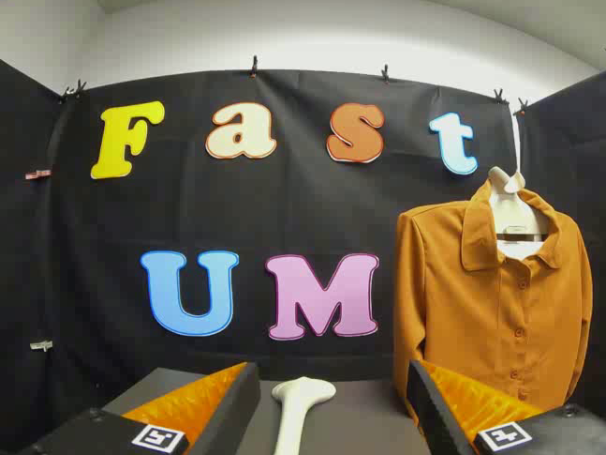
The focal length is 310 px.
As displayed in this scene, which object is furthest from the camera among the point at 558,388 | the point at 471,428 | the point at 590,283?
the point at 590,283

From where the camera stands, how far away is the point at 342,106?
102.9 cm

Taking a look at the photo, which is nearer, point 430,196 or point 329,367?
point 329,367

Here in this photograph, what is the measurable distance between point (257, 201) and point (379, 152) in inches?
18.32

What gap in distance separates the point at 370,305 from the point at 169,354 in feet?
2.292

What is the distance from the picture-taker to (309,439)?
1.190 feet

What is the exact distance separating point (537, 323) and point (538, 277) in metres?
0.095

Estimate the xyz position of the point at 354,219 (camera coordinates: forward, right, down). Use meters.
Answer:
(0.987, 0.167, -0.032)

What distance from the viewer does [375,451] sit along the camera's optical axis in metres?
0.319

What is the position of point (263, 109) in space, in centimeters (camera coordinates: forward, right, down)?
(98.9, -14.5, -46.9)

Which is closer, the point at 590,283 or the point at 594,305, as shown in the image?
the point at 590,283

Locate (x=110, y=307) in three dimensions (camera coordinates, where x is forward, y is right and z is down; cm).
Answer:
(83.8, -64.9, 29.0)

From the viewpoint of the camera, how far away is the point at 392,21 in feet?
3.772

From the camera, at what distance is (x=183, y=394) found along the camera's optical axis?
0.103 metres

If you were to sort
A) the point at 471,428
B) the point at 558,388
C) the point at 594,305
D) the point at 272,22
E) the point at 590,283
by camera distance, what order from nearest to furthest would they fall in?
1. the point at 471,428
2. the point at 558,388
3. the point at 590,283
4. the point at 594,305
5. the point at 272,22

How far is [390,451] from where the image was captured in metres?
0.313

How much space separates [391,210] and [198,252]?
0.651 m

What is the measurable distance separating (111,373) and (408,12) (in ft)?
7.503

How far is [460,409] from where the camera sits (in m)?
0.081

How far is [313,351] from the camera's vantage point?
0.924m

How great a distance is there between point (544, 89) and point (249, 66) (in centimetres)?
156.7

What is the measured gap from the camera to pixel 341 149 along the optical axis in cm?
101.1

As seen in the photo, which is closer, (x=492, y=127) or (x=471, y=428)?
(x=471, y=428)
